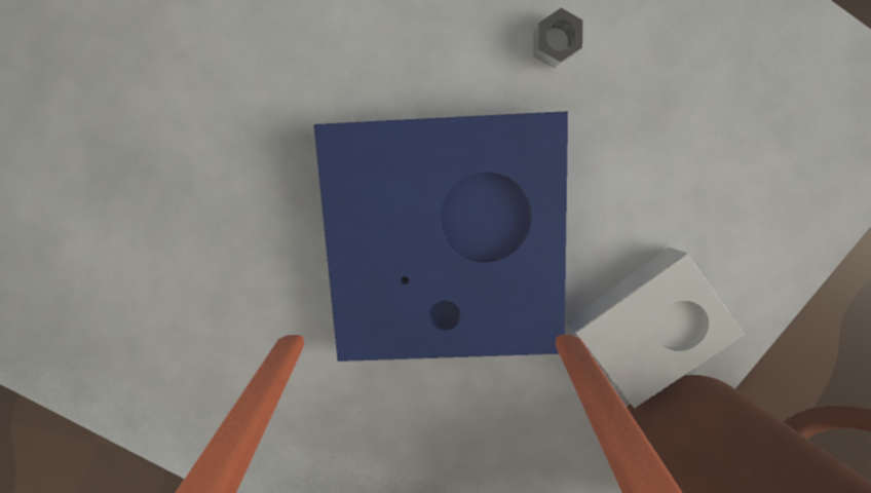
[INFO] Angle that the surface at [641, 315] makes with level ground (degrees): 0
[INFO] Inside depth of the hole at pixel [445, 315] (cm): 0.7
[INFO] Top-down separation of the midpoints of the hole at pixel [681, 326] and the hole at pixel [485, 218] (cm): 11.0
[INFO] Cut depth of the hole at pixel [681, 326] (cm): 0.4
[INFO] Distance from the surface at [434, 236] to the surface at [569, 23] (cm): 11.1
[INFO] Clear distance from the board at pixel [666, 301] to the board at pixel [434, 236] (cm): 0.6
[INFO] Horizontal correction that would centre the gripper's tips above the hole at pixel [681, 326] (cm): 12.2
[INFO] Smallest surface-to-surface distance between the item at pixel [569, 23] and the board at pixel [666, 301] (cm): 10.5
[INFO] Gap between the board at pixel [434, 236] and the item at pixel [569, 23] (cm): 2.2
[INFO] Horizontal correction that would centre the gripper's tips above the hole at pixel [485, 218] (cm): 3.4
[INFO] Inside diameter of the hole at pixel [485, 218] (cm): 4.2
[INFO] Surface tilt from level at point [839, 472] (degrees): 89
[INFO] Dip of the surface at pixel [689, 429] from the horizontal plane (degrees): 88
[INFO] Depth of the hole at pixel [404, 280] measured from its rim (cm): 0.7
